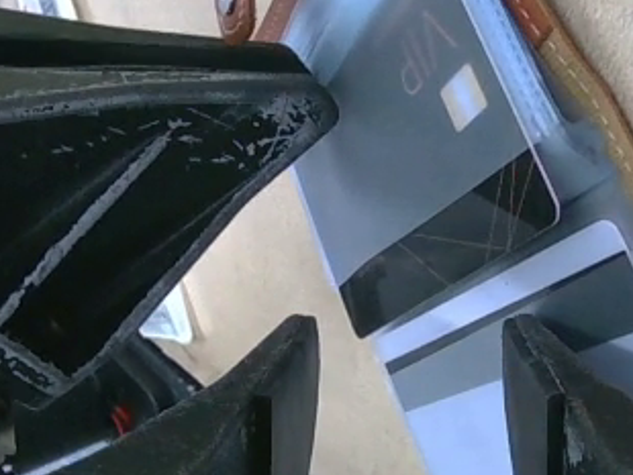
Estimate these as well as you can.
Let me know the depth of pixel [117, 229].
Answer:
about 0.167 m
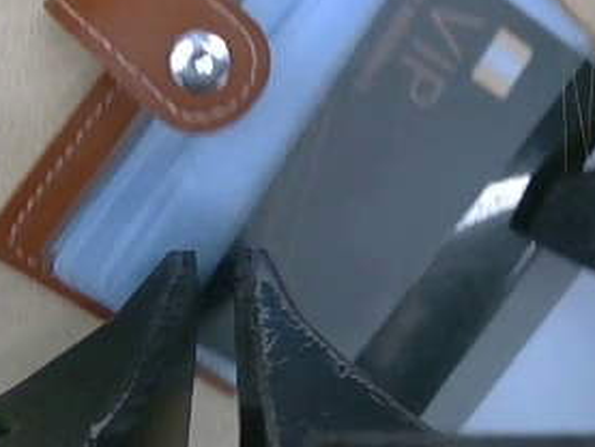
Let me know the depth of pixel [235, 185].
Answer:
about 0.151 m
